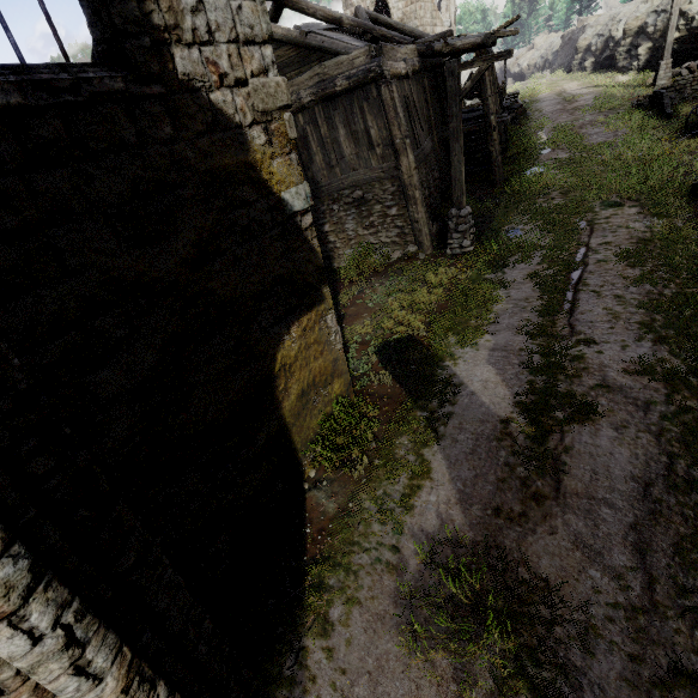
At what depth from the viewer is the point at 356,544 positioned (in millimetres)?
5440

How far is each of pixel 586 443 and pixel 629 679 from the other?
9.17 ft

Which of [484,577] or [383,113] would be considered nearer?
[484,577]

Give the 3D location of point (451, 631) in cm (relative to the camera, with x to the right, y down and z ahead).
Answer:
(116, 320, 432)

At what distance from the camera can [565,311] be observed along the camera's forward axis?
27.0ft

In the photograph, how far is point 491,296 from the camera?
9137 millimetres

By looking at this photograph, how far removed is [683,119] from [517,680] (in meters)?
21.2

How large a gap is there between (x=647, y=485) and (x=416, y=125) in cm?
1212

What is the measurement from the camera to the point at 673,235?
9.02 m

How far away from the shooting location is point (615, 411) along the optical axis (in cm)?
603

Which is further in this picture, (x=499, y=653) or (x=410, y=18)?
(x=410, y=18)

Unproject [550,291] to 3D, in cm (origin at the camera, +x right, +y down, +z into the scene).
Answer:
(461, -131, 901)

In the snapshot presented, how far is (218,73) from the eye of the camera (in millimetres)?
4337

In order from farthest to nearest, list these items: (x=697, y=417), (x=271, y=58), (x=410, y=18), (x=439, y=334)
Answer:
(x=410, y=18) → (x=439, y=334) → (x=697, y=417) → (x=271, y=58)

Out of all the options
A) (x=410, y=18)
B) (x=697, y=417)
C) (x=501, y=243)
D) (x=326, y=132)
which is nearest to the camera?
(x=697, y=417)

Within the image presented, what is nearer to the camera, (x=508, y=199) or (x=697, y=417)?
(x=697, y=417)

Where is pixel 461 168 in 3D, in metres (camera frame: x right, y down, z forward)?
(3.10, -5.00, 10.84)

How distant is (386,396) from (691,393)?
4.77m

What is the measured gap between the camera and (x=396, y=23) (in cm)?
2073

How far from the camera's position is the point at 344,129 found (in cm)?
1143

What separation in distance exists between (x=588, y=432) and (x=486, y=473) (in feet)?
5.50

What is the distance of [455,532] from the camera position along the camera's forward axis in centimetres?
516

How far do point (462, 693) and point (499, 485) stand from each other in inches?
97.3
